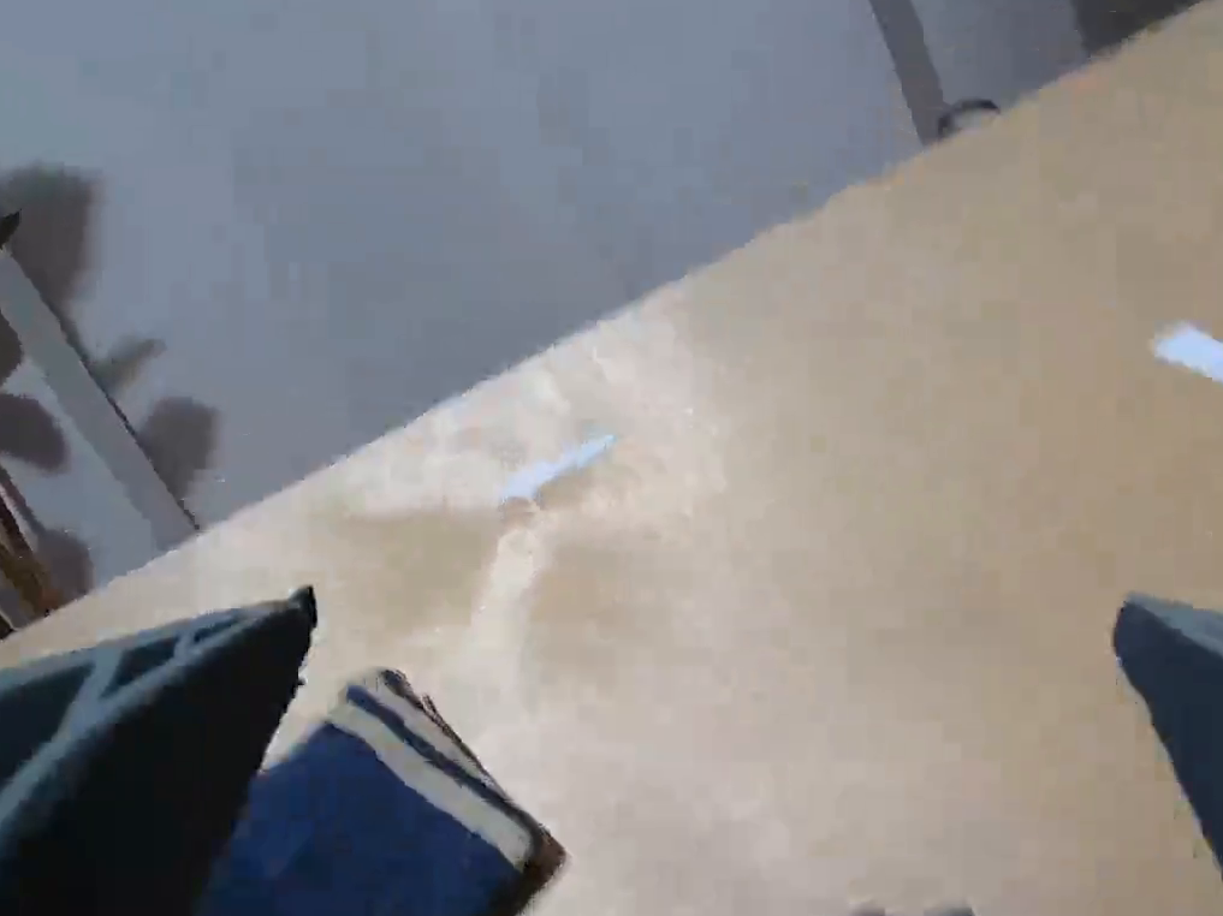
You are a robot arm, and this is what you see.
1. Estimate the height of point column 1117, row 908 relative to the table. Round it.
It's 0 cm up.
